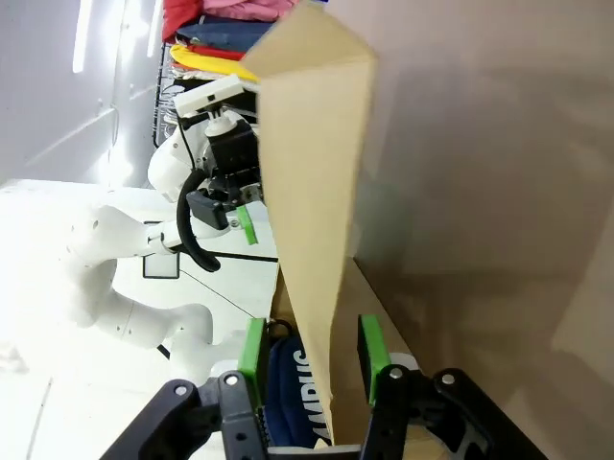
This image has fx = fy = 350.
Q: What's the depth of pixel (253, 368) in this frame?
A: 12 cm
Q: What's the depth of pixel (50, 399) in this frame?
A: 222 cm
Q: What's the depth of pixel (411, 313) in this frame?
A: 26 cm
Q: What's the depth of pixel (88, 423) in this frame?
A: 228 cm
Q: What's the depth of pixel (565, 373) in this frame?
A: 12 cm
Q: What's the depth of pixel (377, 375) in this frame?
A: 11 cm
